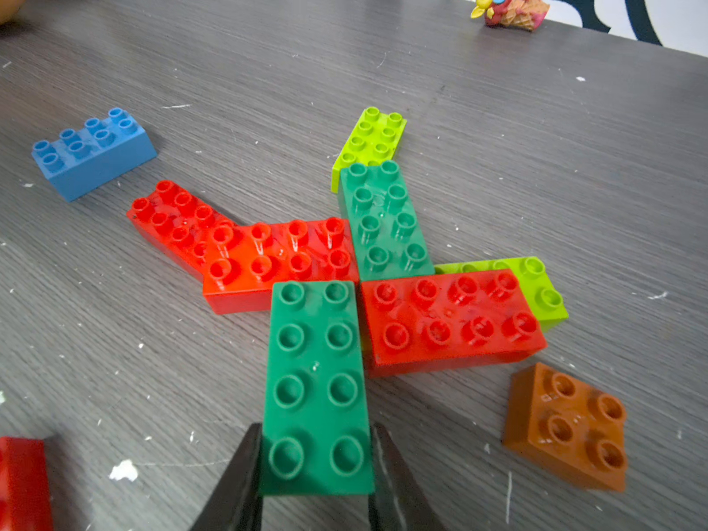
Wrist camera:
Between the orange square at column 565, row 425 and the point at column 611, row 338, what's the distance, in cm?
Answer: 6.9
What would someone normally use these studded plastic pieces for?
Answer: They are normally clicked together to build toy structures.
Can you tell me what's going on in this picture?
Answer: A gripper is at work among colourful toy building bricks spread over a dark, wood-grained surface, with several of them clustered in the middle.
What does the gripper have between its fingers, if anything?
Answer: It has a green toy building brick between its fingers.
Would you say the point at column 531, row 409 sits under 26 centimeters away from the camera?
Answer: Yep
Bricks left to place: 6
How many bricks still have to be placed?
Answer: 6 bricks
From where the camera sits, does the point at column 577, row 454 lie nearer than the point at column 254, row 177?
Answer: Yep
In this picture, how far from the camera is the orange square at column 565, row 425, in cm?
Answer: 11.8
